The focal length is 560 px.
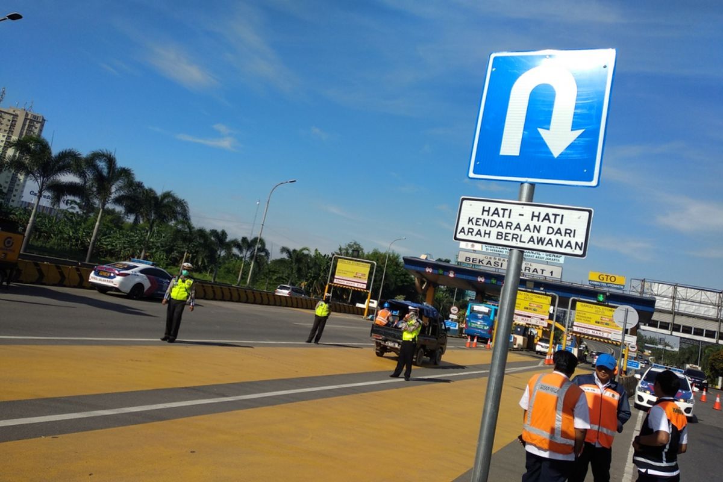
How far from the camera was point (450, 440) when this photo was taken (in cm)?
845

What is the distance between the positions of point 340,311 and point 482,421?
5146 centimetres

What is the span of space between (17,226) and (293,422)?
14788mm

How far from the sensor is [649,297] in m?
53.5

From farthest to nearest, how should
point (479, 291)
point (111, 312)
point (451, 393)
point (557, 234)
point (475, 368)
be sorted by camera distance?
point (479, 291)
point (475, 368)
point (111, 312)
point (451, 393)
point (557, 234)

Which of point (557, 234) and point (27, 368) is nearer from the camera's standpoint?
point (557, 234)

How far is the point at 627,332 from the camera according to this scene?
34.3 meters

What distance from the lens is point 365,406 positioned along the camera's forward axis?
9727 mm

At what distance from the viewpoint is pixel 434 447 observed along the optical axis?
772cm

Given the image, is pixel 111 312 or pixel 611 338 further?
pixel 611 338

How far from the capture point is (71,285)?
76.6 ft

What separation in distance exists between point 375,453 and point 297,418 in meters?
1.46

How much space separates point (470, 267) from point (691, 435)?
5071 cm

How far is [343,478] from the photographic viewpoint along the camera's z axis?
5.60m

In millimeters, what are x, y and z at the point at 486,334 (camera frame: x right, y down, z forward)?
(11057, 8286, 49656)

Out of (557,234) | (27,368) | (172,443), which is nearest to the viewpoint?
(557,234)

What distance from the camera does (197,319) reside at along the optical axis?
20234 millimetres

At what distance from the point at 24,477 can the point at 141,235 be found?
68.4m

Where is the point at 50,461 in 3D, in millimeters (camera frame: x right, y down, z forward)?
(-2592, 1834, 4676)

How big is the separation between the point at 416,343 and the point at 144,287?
13.7m

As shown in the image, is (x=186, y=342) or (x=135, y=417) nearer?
(x=135, y=417)

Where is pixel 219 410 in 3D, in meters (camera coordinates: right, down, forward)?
(-1.89, 2.25, 7.48)

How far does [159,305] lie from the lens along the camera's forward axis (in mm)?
22344
